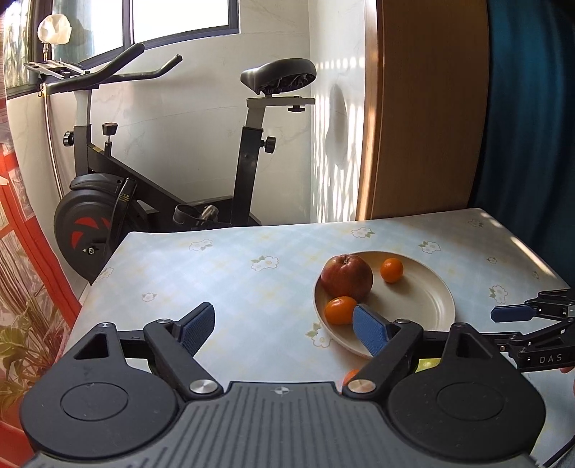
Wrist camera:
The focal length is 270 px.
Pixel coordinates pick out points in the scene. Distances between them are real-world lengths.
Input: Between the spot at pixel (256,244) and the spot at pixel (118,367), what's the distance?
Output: 42.3 centimetres
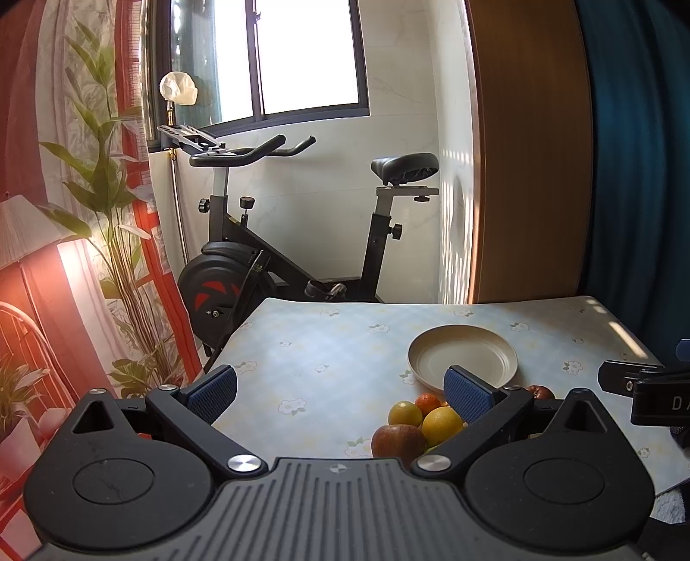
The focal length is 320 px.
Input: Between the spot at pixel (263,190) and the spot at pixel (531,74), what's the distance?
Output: 111.1 centimetres
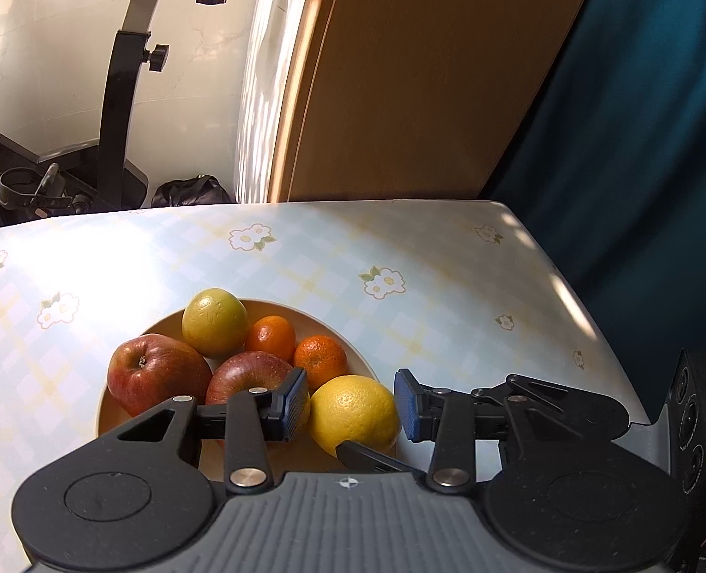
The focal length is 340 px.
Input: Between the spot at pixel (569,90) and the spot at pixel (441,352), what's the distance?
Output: 40.5 centimetres
